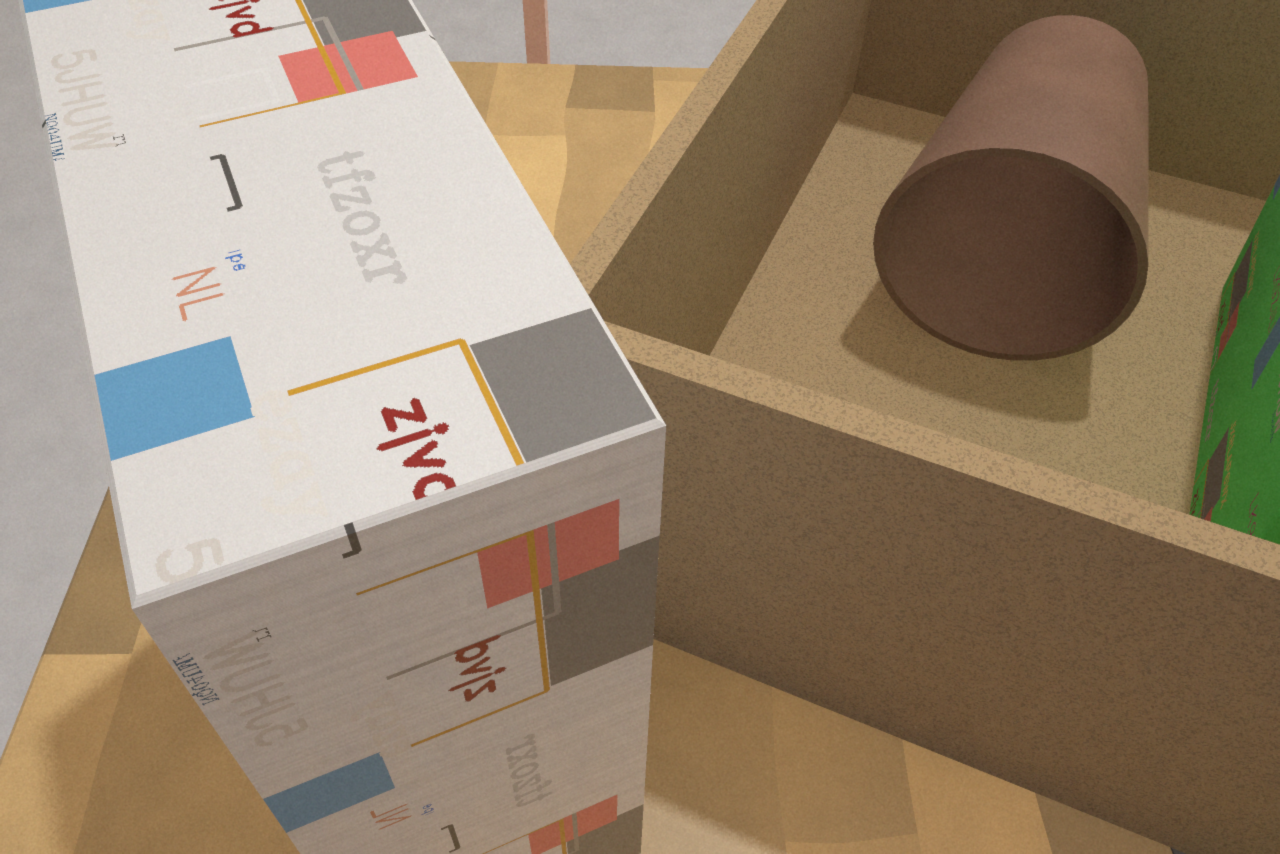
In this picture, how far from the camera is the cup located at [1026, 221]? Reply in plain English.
43.0 centimeters.
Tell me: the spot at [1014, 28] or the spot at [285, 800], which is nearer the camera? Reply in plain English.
The spot at [285, 800] is the nearer one.
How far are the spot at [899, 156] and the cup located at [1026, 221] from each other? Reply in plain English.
Straight line: 6.9 centimeters.
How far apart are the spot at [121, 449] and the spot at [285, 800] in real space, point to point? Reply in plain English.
That's roughly 5.8 centimeters.
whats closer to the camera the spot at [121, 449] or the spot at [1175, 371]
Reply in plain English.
The spot at [121, 449] is the nearer one.
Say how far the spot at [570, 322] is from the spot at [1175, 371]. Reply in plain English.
Roughly 33.6 centimeters in a straight line.
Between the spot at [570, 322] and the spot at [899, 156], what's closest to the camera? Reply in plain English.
That's the spot at [570, 322].
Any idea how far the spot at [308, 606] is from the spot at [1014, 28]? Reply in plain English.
Somewhere around 42.4 centimeters.
